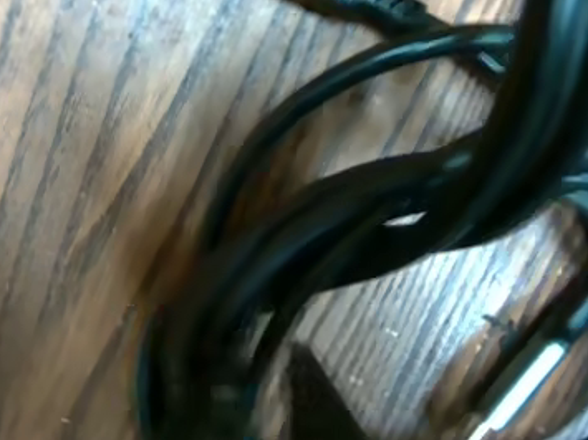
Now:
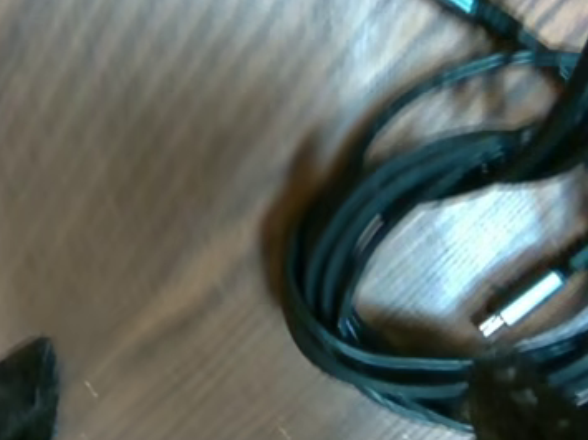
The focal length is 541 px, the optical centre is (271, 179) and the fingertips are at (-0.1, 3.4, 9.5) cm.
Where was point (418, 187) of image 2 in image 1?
[295, 267]
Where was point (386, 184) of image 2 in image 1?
[245, 270]
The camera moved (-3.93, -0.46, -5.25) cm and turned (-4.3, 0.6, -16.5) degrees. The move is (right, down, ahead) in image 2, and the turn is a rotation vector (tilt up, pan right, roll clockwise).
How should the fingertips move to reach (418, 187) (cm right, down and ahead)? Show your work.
Match in image 1: (295, 267)
Lens distortion: small
Without the rotation = (295, 267) rotated by (4.3, -0.6, 16.5) degrees = (269, 229)
Shift in x = 269 - 418 = -149 px
Pixels from centre = 269 - 271 = -2 px
Depth = (focal length · move right - pixels from centre · move ahead) / shift = (541 · (-3.93) - (-2) · (-5.25)) / (-149) = (-2126.13 - 10.5) / (-149) = -2136.63 / (-149) = 14.3 cm
Right of the camera = (x - centre x) · depth / focal length = (418 - 271) · 14.3 / 541 = 3.9 cm
Down from the camera = (y - centre y) · depth / focal length = (187 - 179) · 14.3 / 541 = 0.2 cm
Offset = (right, down, depth) - fingertips = (3.9, 0.2, 14.3) - (-0.1, 3.4, 9.5) = (4.0, -3.2, 4.8) cm
If I closed now, would that point be between the fingertips? no
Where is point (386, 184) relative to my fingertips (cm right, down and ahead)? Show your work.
Match in image 1: (245, 270)
Lens distortion: small
Without the rotation = (245, 270) rotated by (4.3, -0.6, 16.5) degrees = (221, 217)
Shift in x = 221 - 386 = -165 px
Pixels from centre = 221 - 271 = -50 px
Depth = (focal length · move right - pixels from centre · move ahead) / shift = (541 · (-3.93) - (-50) · (-5.25)) / (-165) = (-2126.13 - 262.5) / (-165) = -2388.63 / (-165) = 14.5 cm
Right of the camera = (x - centre x) · depth / focal length = (386 - 271) · 14.5 / 541 = 3.1 cm
Down from the camera = (y - centre y) · depth / focal length = (184 - 179) · 14.5 / 541 = 0.1 cm
Offset = (right, down, depth) - fingertips = (3.1, 0.1, 14.5) - (-0.1, 3.4, 9.5) = (3.2, -3.3, 5.0) cm
If I closed now, would that point be between the fingertips? no
